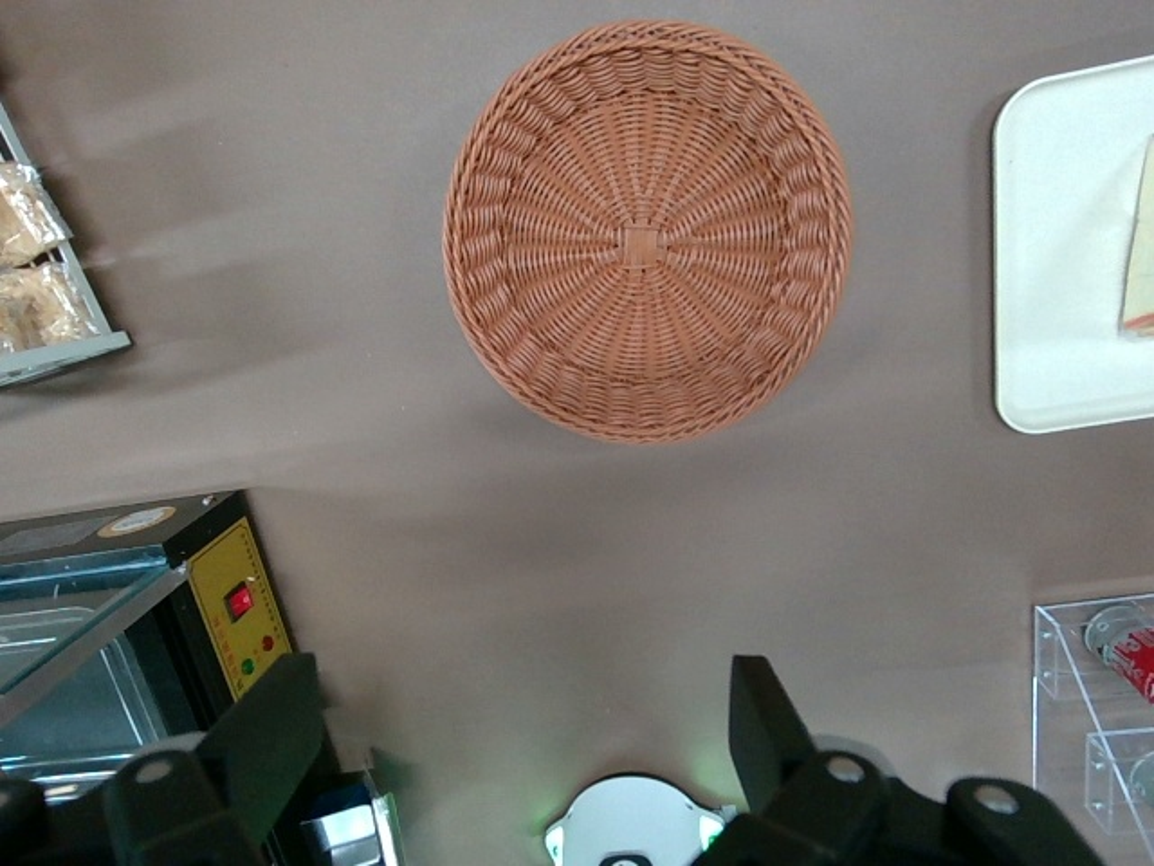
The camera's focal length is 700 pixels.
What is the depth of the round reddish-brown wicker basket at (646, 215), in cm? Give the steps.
Physical span ≈ 28.7 cm
Edges: (446, 231), (850, 231)
Span in the image = 850 - 446 = 404 px
Distance = focal length × physical span / span in the image = 700 × 28.7 / 404 = 49.7 cm
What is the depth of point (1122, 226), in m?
0.52
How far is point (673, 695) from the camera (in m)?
0.68
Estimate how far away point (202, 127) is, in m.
0.55
